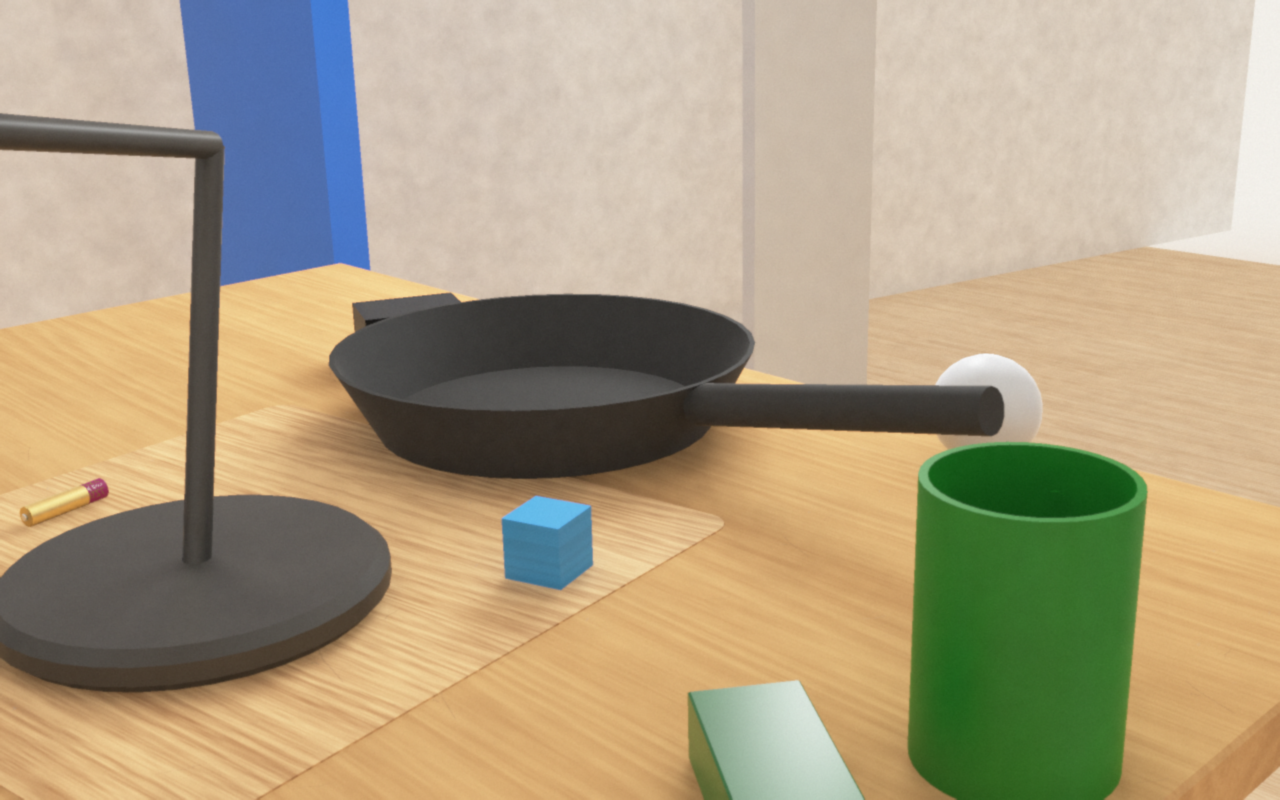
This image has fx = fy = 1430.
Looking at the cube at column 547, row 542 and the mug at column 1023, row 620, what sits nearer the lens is the mug.
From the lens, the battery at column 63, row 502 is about 697 millimeters away.
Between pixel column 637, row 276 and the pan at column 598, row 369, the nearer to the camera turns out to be the pan at column 598, row 369.
